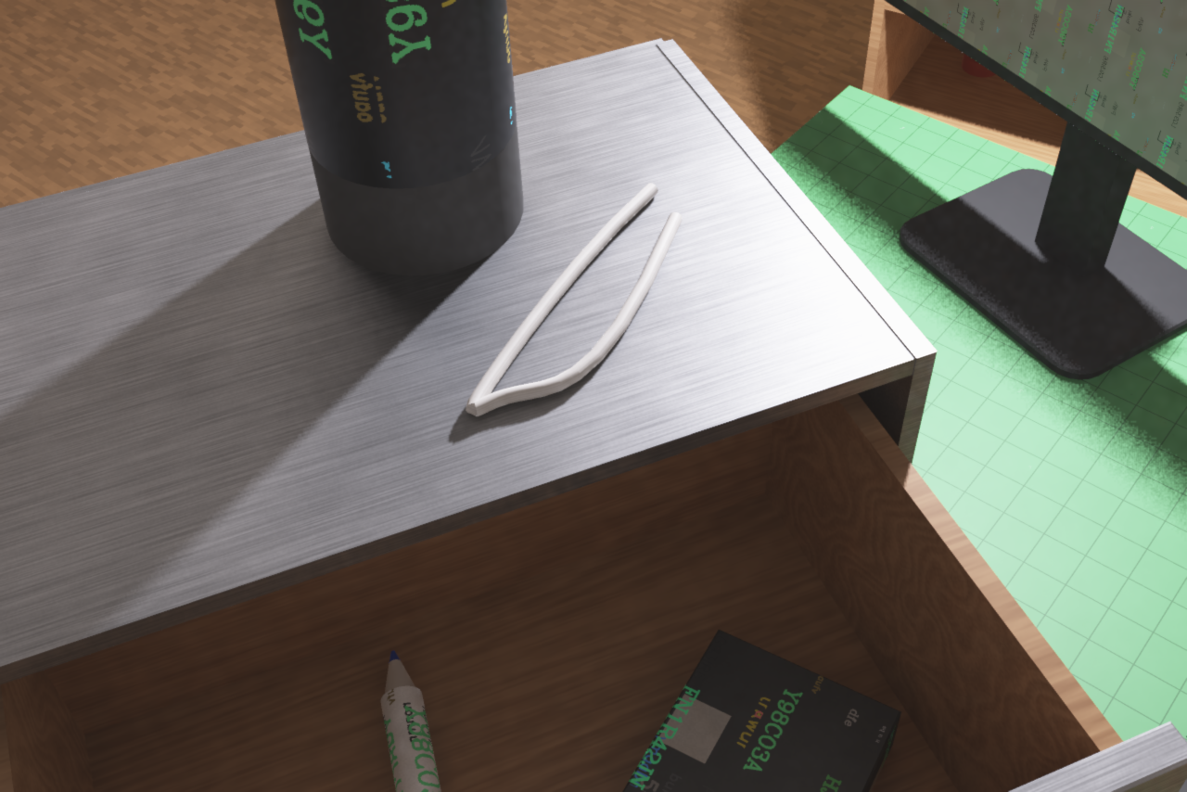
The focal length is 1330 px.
**Question:** Of pixel x=451, y=543 and pixel x=863, y=164, which has the smaller depth?
**Answer:** pixel x=451, y=543

**Question:** How do pixel x=1032, y=143 and pixel x=429, y=319 compare, which is closer to the camera?
**Answer:** pixel x=429, y=319

**Question:** Okay, how far behind pixel x=483, y=327 does pixel x=1062, y=296 sit? Give it in inches.
**Answer:** 24.2

**Question:** Pixel x=1014, y=282 is how far from the camera? Give it in inches.
**Answer:** 43.1

